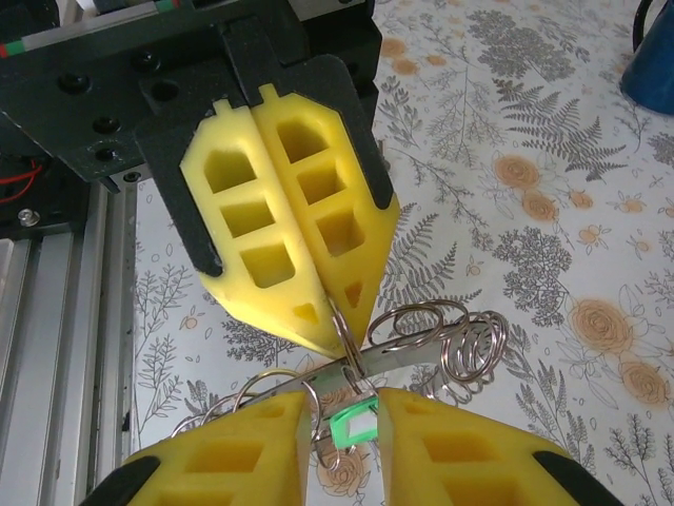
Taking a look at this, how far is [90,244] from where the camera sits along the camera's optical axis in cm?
30.7

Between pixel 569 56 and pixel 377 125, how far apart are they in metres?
0.263

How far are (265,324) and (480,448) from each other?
0.052 meters

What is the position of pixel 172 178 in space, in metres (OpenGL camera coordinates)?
(-0.037, 0.016, -0.091)

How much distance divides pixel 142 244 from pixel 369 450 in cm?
21.6

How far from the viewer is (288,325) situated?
0.094m

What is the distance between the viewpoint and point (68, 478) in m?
0.223

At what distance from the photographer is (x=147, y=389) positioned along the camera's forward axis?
0.249m

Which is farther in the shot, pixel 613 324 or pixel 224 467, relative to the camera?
pixel 613 324

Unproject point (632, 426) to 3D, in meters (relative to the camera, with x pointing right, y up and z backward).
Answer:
(0.176, -0.104, -0.245)

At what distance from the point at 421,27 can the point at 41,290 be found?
47.5 centimetres

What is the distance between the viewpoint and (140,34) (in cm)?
9.0

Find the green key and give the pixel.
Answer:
(353, 427)

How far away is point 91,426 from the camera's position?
0.242 metres

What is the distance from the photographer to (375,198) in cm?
9.9

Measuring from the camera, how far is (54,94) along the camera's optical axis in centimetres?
9.0

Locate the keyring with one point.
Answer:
[421, 337]

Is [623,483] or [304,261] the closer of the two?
[304,261]

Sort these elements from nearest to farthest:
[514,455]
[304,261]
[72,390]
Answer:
1. [514,455]
2. [304,261]
3. [72,390]
